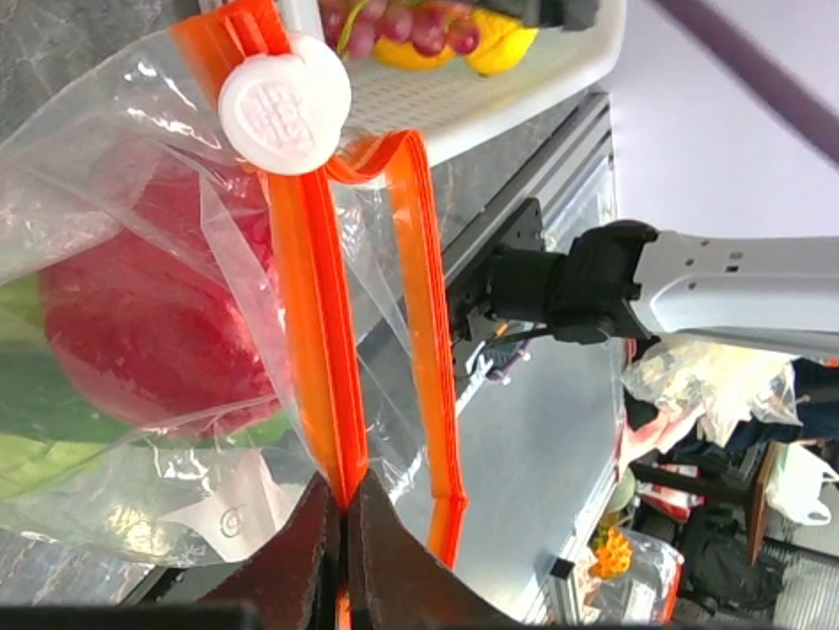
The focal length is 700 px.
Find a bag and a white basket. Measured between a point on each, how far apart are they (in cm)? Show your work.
Bag: at (719, 574), depth ≈ 350.5 cm
White basket: at (458, 109), depth ≈ 38.4 cm
Gap across the image ≈ 209.8 cm
Depth gap = 350.5 − 38.4 = 312.1 cm
Straight-line distance = √(gap across the image² + depth gap²) = √(209.8² + 312.1²) = 376.1 cm
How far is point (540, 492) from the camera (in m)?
0.84
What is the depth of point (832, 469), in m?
3.24
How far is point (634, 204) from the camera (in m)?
0.84
